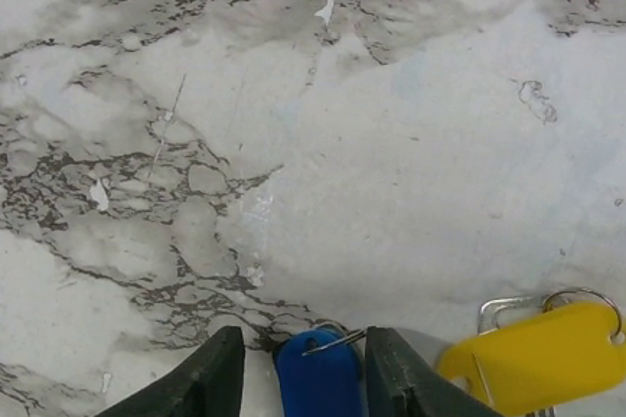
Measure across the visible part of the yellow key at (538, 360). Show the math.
True size: about 2.2 cm
Endpoints: (526, 321), (553, 404)
Size in the image = sqrt((553 - 526)^2 + (404 - 321)^2) = 87 px
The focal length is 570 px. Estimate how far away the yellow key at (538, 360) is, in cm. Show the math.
Distance = focal length * true size / size in the image = 570 * 2.2 / 87 = 14.4 cm
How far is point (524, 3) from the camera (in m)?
0.143
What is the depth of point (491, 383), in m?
0.144
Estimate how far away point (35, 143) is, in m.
0.177
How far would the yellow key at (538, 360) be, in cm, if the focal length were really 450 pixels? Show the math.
Distance = focal length * true size / size in the image = 450 * 2.2 / 87 = 11.4 cm
